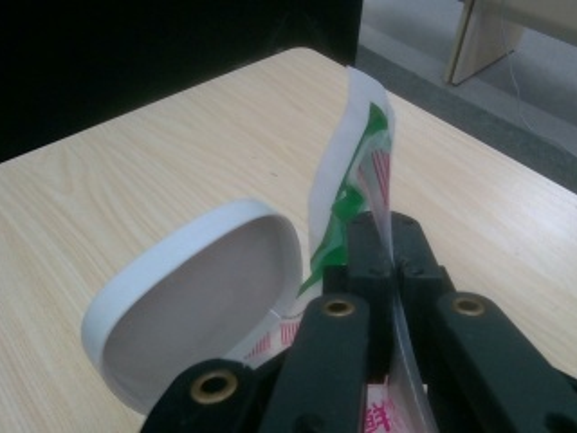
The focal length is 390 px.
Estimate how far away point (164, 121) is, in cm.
43.1
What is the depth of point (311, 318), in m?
0.068
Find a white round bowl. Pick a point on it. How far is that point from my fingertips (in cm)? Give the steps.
Where the fingertips would meet: at (372, 239), depth ≈ 11.2 cm
White round bowl: at (195, 298), depth ≈ 12.7 cm
Ahead = object depth - fingertip depth = 12.7 - 11.2 = 1.5 cm
Right of the fingertips ≈ -5.6 cm
Down from the fingertips ≈ 2.0 cm
Distance = sqrt(ahead^2 + right^2 + down^2) = sqrt(1.5^2 + (-5.6)^2 + 2.0^2) = 6.1 cm
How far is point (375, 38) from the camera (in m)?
1.967
